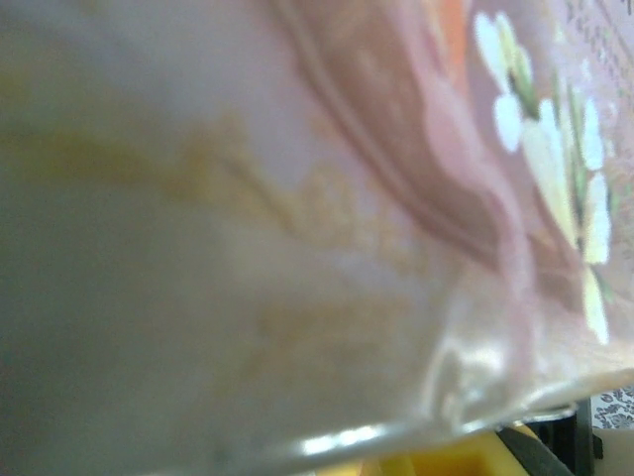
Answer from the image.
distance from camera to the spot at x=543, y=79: 0.37 meters
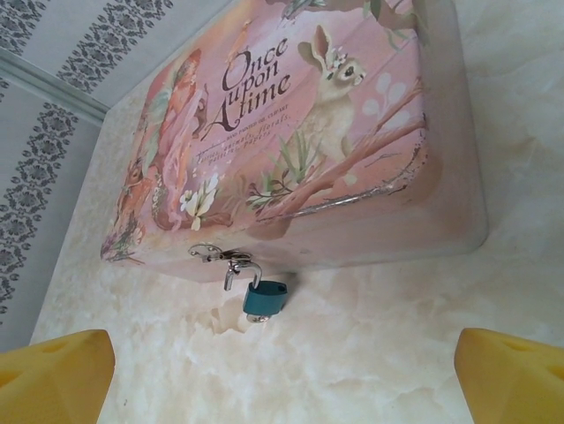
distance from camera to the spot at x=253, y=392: 0.23 meters
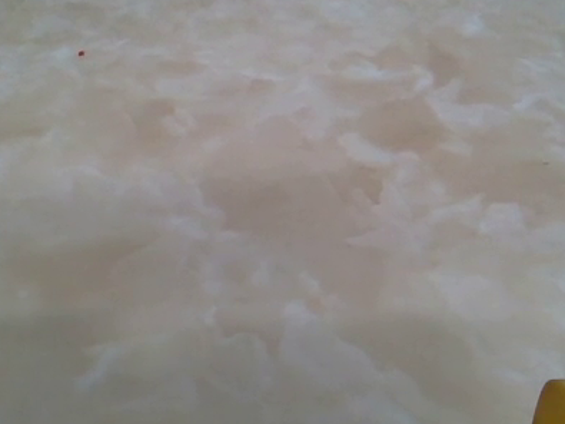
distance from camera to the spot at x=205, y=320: 0.18 meters
